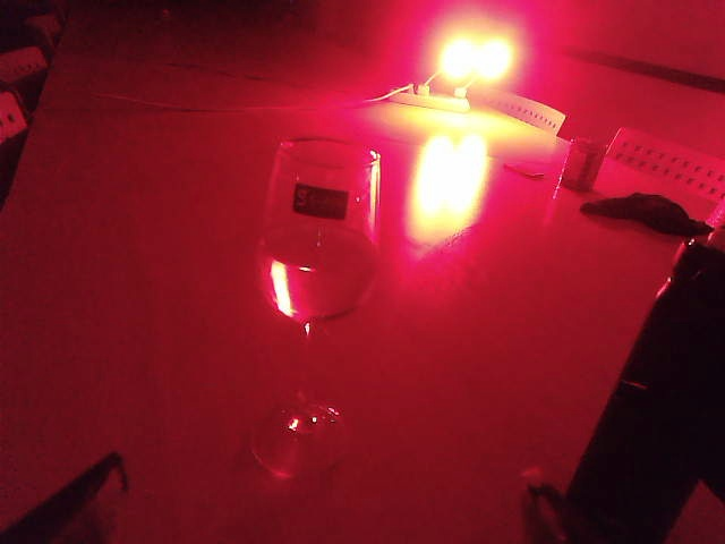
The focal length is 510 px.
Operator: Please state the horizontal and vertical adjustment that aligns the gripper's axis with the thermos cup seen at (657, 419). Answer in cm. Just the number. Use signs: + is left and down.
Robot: -16.9, 13.5
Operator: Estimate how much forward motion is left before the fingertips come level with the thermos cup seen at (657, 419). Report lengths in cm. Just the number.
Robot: 15.2
